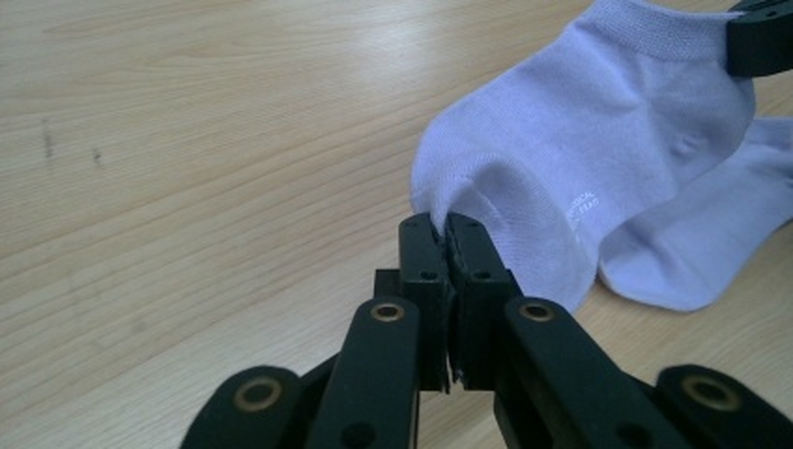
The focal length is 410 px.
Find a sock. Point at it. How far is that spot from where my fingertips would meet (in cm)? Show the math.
Where the fingertips would meet: at (431, 251), depth ~ 11.4 cm
Sock: at (573, 144), depth ~ 14.8 cm
Forward = object depth - fingertip depth = 14.8 - 11.4 = 3.4 cm
Right of the fingertips ~ 5.5 cm
Down from the fingertips ~ -3.7 cm
Straight-line distance = sqrt(forward**2 + right**2 + down**2) = sqrt(3.4**2 + 5.5**2 + (-3.7)**2) = 7.4 cm
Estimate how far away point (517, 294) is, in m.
0.08
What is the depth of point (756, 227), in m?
0.22
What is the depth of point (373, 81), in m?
0.26
